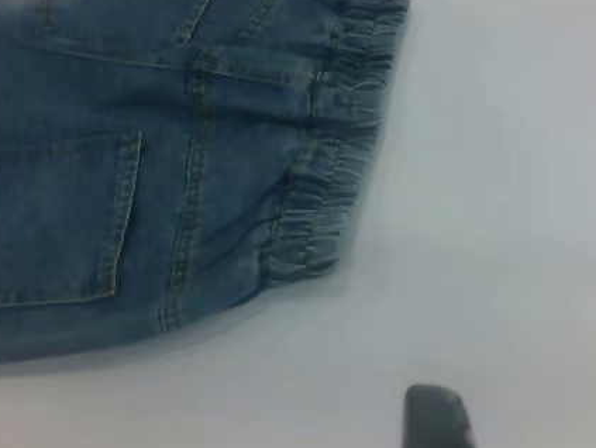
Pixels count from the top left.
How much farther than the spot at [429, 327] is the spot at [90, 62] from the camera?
Roughly 113mm
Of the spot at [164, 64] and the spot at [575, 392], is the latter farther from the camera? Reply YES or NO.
NO
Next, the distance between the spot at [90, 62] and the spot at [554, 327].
Roughly 331mm
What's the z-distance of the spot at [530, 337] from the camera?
Roughly 433mm
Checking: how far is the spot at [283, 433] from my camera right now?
Roughly 426mm
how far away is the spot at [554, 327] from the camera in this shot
Roughly 434mm
